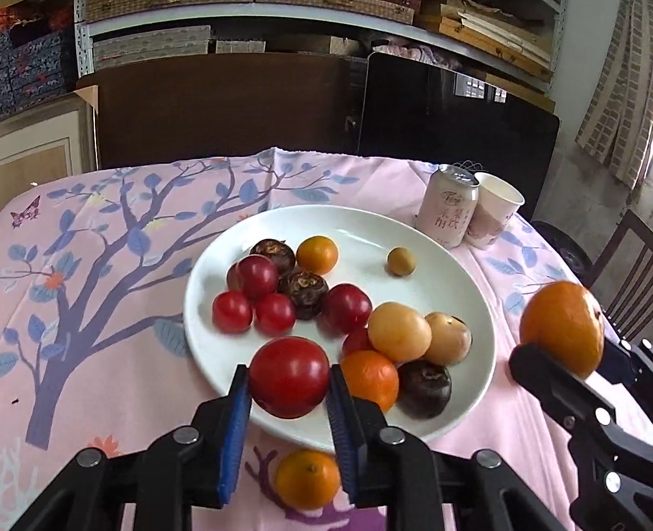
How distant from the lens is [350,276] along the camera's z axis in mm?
313

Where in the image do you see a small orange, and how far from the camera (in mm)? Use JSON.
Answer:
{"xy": [308, 478], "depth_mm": 141}

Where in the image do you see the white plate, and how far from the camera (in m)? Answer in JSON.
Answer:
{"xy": [450, 260], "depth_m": 0.315}

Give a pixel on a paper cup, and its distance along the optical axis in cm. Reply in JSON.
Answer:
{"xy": [497, 207], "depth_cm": 35.4}

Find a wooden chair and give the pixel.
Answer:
[644, 291]

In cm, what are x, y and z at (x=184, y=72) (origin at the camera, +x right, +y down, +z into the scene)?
(-41.5, -61.4, 80.5)

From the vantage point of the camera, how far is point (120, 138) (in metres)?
0.836

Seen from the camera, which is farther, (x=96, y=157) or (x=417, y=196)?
(x=96, y=157)

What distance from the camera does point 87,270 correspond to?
26.4 cm

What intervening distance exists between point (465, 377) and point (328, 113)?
0.991m

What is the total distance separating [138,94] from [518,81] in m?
1.531

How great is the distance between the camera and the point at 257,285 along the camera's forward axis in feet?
0.795

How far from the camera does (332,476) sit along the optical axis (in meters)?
0.146

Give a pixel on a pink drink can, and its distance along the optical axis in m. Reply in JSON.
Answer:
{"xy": [447, 212], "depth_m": 0.359}

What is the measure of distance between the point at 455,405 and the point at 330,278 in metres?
0.162

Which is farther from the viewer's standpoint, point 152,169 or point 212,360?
point 152,169

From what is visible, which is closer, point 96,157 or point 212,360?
point 212,360

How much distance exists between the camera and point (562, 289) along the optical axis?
110 millimetres

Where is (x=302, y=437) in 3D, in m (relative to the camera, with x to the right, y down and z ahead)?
(-0.011, 0.094, 0.160)

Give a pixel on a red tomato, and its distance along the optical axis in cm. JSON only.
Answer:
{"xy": [290, 383], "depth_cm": 10.3}

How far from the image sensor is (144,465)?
57mm

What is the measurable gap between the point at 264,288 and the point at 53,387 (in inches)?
7.56

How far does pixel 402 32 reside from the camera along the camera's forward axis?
90.9cm
